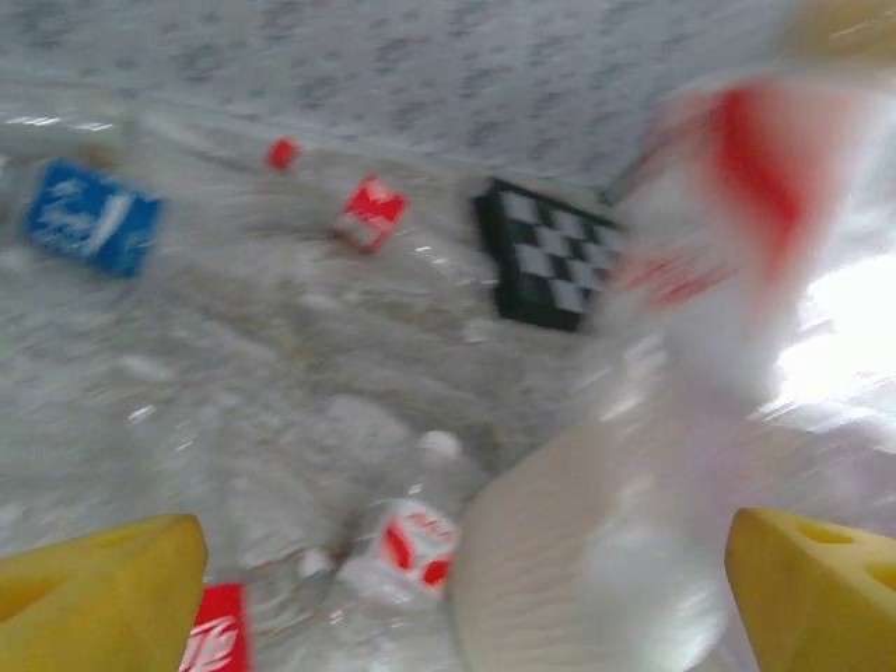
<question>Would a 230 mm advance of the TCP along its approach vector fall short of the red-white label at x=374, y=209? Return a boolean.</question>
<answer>True</answer>
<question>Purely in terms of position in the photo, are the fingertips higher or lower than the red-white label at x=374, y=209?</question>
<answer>In the photo, the fingertips appear lower than the red-white label at x=374, y=209.</answer>
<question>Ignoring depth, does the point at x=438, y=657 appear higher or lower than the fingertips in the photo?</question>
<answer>In the photo, the point at x=438, y=657 appears lower than the fingertips.</answer>
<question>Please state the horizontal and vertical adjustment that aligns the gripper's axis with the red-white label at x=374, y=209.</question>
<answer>Aligning the claw with the red-white label at x=374, y=209 in the gripper's frame takes 7.9 cm to the left and 3.9 cm down.</answer>
